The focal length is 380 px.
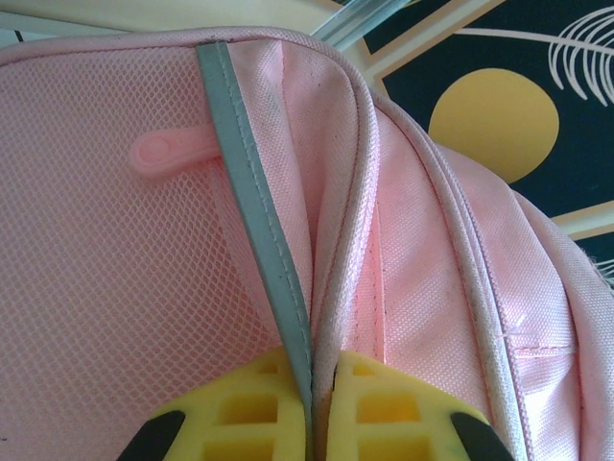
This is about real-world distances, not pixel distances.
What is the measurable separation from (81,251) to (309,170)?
0.072m

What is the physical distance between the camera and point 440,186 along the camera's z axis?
0.128 meters

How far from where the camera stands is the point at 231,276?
0.356 ft

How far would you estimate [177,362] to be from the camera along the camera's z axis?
105mm

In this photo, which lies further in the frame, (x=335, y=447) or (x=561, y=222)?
(x=561, y=222)

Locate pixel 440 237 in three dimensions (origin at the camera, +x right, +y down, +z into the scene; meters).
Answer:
(0.044, 0.002, 0.124)

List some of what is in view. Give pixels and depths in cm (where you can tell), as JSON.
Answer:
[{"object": "grey reflective strip", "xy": [240, 163], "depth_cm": 9.5}, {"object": "mesh pocket", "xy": [96, 288]}]

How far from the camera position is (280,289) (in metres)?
0.081

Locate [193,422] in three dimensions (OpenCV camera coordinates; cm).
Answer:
(-1.8, 3.0, 6.0)

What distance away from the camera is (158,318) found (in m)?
0.107

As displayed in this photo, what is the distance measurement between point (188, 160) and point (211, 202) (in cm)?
1.5

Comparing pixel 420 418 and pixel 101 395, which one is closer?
pixel 420 418

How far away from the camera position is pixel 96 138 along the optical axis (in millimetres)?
121

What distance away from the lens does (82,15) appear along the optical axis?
0.366 meters

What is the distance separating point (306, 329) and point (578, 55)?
60.1 cm

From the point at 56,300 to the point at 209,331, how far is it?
4.6 cm

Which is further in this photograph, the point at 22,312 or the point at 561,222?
the point at 561,222

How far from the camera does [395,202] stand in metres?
0.126
